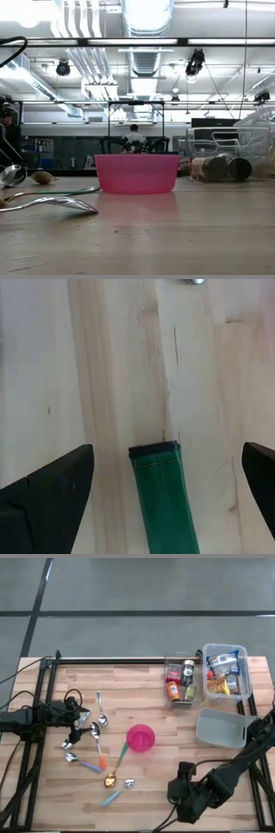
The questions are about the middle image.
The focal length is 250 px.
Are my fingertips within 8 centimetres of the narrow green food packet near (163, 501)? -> Yes
